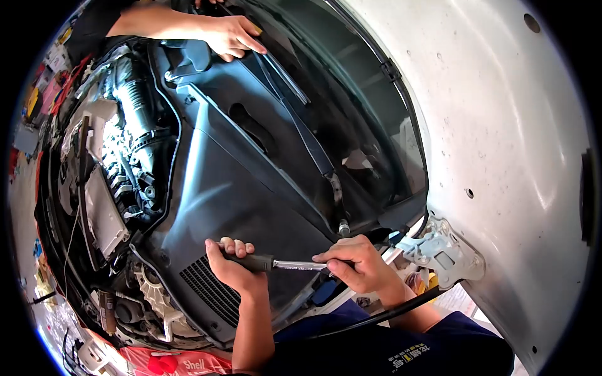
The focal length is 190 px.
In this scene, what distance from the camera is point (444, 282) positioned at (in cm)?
20.4

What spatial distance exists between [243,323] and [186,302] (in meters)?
0.197

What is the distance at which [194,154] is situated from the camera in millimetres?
357

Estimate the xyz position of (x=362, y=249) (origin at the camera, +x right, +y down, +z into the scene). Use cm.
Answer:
(8.6, 7.2, 25.0)

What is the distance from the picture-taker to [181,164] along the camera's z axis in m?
0.358

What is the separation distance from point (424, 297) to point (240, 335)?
33.6cm

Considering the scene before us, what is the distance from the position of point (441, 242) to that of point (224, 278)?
0.382 metres

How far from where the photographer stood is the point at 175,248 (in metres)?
0.345

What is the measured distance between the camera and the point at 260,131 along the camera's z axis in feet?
1.269

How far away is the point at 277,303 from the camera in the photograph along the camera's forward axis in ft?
1.380

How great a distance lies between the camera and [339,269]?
9.95 inches

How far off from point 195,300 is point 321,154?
17.45 inches

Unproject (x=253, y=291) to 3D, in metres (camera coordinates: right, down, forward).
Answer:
(-0.075, 0.150, 0.277)

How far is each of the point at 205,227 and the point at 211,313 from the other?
0.233 m

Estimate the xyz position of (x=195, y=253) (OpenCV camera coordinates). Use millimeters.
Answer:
(-221, 117, 351)

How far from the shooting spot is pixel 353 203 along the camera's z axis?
454mm

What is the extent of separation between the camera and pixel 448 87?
0.118 meters

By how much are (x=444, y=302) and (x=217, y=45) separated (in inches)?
104.04
